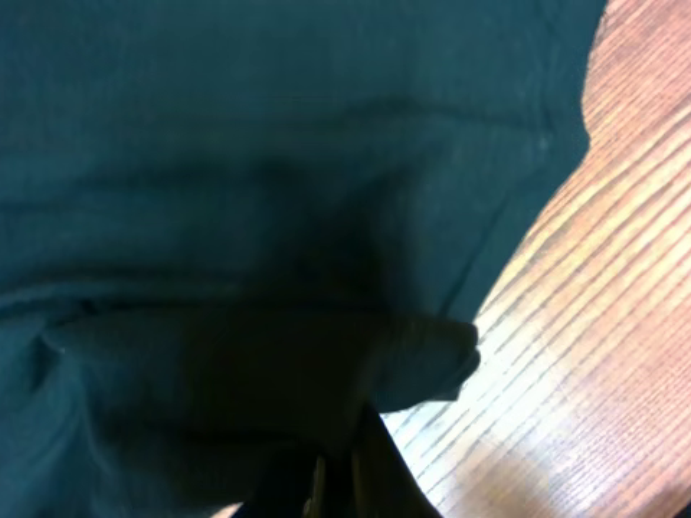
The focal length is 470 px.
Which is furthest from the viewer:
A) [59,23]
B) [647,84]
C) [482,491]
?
[482,491]

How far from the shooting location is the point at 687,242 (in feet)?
0.837

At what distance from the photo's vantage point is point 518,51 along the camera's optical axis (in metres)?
0.218

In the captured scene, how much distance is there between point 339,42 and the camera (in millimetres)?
204

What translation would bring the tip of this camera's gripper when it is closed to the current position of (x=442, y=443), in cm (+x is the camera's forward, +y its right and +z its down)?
(15.7, 5.4, 6.5)

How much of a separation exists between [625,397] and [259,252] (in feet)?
0.723

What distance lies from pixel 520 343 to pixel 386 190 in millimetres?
111

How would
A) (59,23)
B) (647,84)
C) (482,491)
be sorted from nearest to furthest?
1. (59,23)
2. (647,84)
3. (482,491)

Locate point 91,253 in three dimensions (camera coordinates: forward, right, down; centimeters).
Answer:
(20.4, -11.3, -0.2)

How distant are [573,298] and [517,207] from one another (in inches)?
2.47

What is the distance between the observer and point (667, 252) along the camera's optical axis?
254 millimetres

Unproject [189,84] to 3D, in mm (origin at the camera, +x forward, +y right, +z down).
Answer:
(199, -67, -76)

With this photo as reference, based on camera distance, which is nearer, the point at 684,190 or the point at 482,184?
the point at 482,184

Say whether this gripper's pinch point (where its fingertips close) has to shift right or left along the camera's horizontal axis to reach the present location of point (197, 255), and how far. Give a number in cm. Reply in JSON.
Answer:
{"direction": "left", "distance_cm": 6.6}

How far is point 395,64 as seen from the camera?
0.688 ft

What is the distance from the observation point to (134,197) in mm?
203

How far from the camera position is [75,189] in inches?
7.81

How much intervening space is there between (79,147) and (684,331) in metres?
0.324

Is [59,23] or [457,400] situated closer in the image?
[59,23]

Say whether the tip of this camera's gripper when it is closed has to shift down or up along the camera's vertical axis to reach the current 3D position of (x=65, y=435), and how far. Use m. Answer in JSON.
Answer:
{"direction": "down", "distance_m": 0.047}

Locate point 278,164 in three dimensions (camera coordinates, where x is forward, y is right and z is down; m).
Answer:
(0.210, -0.030, -0.043)

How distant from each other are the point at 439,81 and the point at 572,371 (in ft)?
0.559

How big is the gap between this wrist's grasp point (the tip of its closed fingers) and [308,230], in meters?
0.133

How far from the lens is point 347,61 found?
0.678ft

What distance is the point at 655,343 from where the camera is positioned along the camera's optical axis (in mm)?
263

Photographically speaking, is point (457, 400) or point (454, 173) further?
point (457, 400)

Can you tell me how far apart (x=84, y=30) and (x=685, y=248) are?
31.4cm
